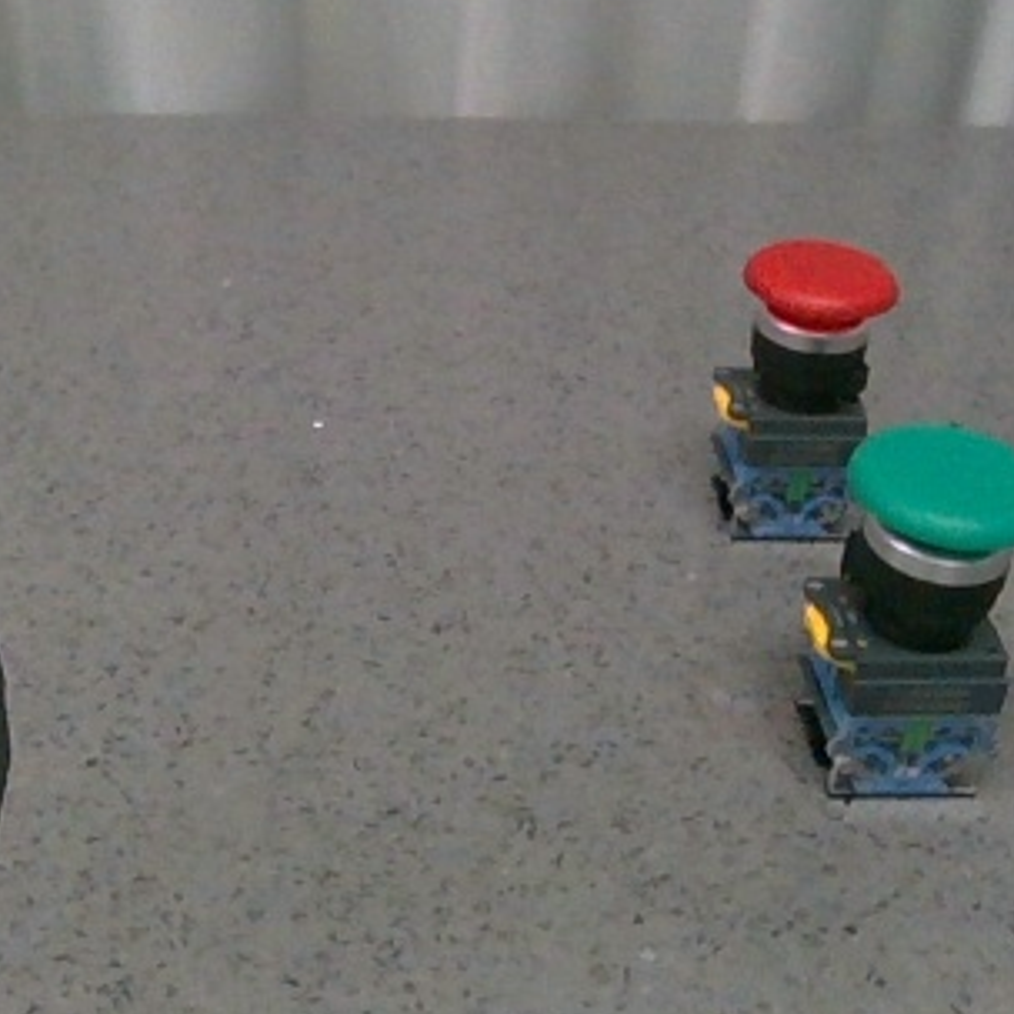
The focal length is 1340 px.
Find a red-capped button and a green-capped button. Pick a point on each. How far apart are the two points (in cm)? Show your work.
Red-capped button: at (822, 288), depth: about 33.4 cm
Green-capped button: at (945, 488), depth: about 25.9 cm
Gap across the image: about 4.3 cm
Depth gap = 33.4 - 25.9 = 7.5 cm
Straight-line distance = sqrt(gap across the image^2 + depth gap^2) = sqrt(4.3^2 + 7.5^2) = 8.6 cm
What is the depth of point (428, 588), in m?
0.35
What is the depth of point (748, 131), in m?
0.67
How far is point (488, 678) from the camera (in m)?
0.32
